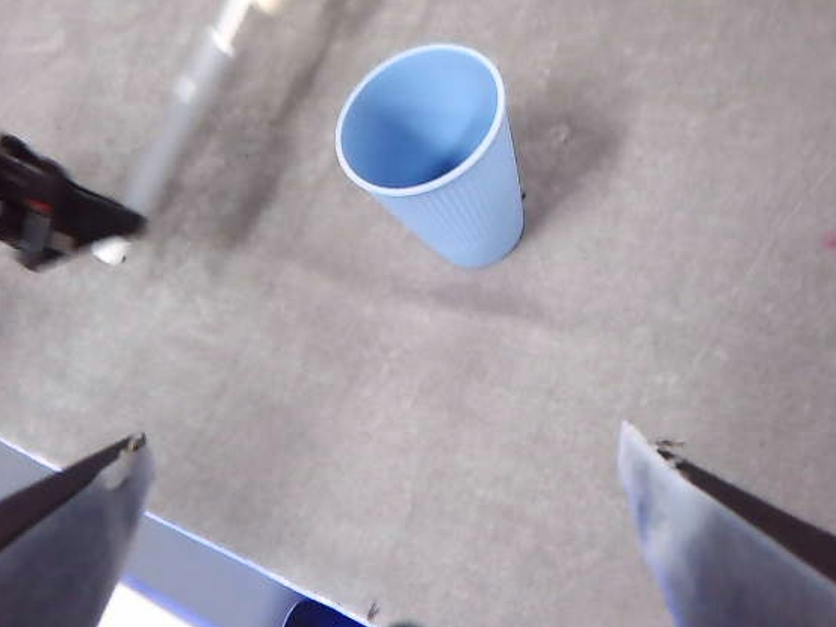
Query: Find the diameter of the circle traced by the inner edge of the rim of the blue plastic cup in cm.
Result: 7.5 centimetres
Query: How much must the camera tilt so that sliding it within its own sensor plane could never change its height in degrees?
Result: 29 deg
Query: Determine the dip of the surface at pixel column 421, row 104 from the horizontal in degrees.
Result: 87 deg
